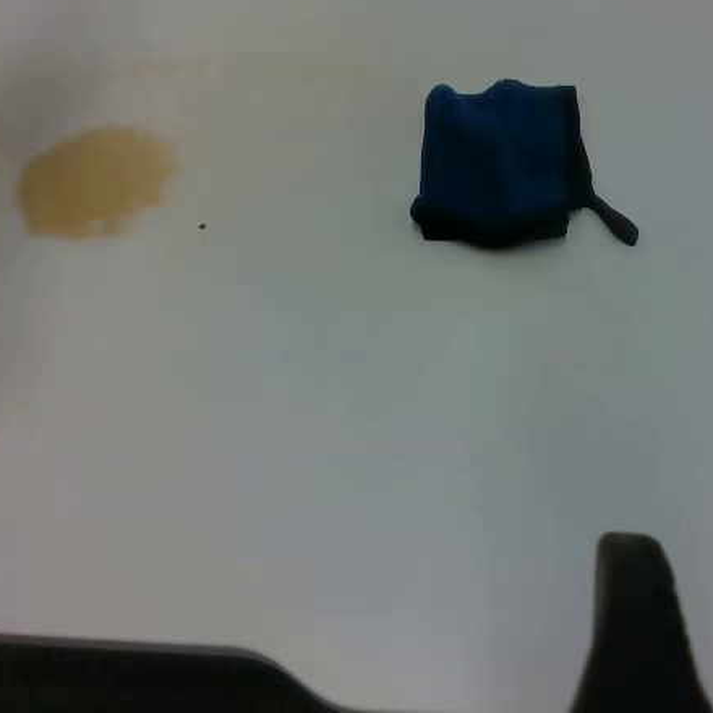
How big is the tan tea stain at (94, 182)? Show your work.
Actual span: about 9.4 cm
Opposite edges: (18, 192), (174, 173)
Span in pixels = sqrt((174 - 18)^2 + (192 - 173)^2) = 157 px
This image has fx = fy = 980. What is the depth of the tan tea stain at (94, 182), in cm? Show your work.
Depth = focal length * actual span / span in pixels = 980 * 9.4 / 157 = 58.7 cm
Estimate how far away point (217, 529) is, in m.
0.493
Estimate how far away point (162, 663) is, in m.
0.457
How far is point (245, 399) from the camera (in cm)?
53.2
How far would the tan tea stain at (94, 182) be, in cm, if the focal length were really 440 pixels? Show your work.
Depth = focal length * actual span / span in pixels = 440 * 9.4 / 157 = 26.3 cm
